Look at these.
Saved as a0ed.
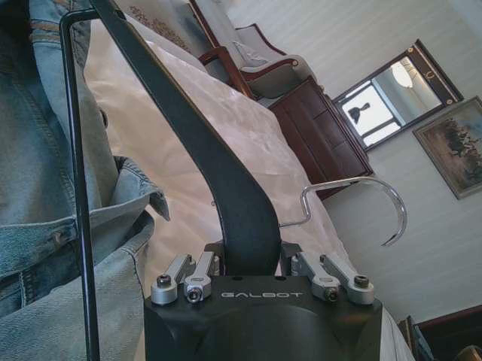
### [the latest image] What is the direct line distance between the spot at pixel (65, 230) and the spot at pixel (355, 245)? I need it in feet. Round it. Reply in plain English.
Straight-line distance, the spot at pixel (65, 230) to the spot at pixel (355, 245): 11 ft.

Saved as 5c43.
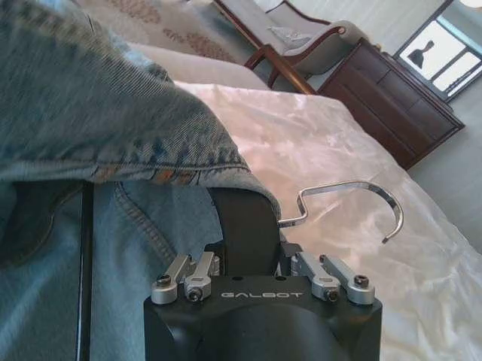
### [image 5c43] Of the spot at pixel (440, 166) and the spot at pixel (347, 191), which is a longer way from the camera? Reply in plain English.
Of the spot at pixel (440, 166) and the spot at pixel (347, 191), the more remote from the camera is the spot at pixel (440, 166).

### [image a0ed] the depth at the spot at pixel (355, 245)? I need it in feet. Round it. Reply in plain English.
The spot at pixel (355, 245) sits 11 ft from the camera.

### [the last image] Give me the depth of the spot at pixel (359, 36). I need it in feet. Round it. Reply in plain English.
The image puts the spot at pixel (359, 36) at a depth of 9 ft.

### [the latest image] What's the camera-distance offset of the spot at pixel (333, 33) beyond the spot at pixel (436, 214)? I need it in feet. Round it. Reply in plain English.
Compared with the spot at pixel (436, 214), the spot at pixel (333, 33) is farther from the lens by 4 ft.

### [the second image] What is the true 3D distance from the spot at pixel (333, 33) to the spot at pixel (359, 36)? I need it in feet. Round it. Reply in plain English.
A straight line from the spot at pixel (333, 33) to the spot at pixel (359, 36) would be 1 ft long.

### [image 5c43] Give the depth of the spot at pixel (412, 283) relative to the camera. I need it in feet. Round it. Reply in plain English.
As far as I can tell, the spot at pixel (412, 283) is 2 ft from the camera.

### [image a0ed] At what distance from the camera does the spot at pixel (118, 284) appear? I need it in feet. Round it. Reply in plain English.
The spot at pixel (118, 284) is at a depth of 1 ft.

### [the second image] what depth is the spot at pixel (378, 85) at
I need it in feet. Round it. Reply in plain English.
Measured from the camera, the spot at pixel (378, 85) is 9 ft away.

